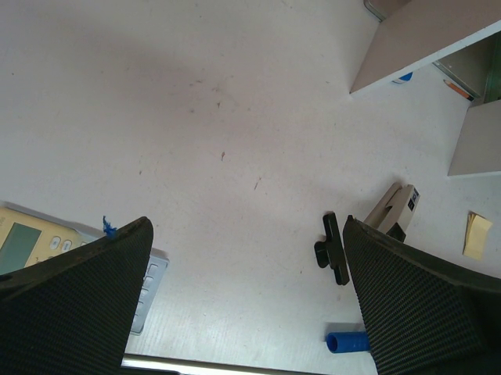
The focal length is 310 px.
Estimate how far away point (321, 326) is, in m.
0.414
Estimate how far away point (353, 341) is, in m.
0.401
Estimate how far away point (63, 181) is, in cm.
30.4
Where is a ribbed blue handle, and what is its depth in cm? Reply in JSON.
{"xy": [340, 341], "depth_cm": 39.1}
